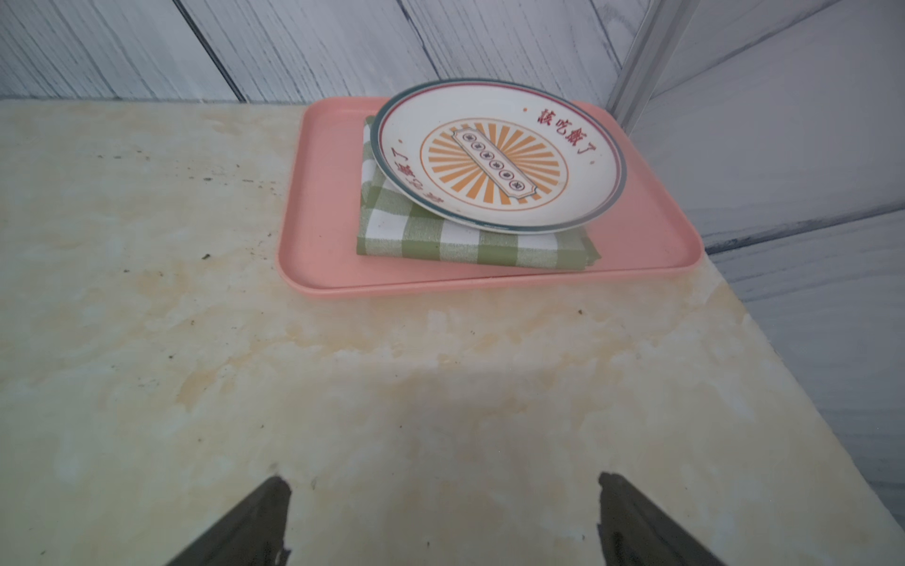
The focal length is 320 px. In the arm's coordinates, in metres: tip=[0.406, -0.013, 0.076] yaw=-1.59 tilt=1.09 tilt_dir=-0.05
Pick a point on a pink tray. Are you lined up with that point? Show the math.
Pink tray: at (645, 238)
Spot straight below the gripper: (438, 504)
Gap right in the picture ≈ 0.158 m
Gap up in the picture ≈ 0.169 m
Picture right, in the arm's axes = (cos(yaw), sin(yaw)) = (cos(-1.59), sin(-1.59)) = (-0.019, -1.000)
Picture up, in the arm's axes = (-sin(yaw), cos(yaw)) = (1.000, -0.019)
Move = gap right × picture right + gap up × picture up = 0.158 × (-0.019, -1.000) + 0.169 × (1.000, -0.019) = (0.166, -0.161) m
Goal = tip + move = (0.406, -0.013) + (0.166, -0.161) = (0.572, -0.174) m
Distance to move = √(0.166² + (-0.161)²) = 0.231 m
Lined up (within 0.02 m)? 0.231 ≥ 0.02, so no
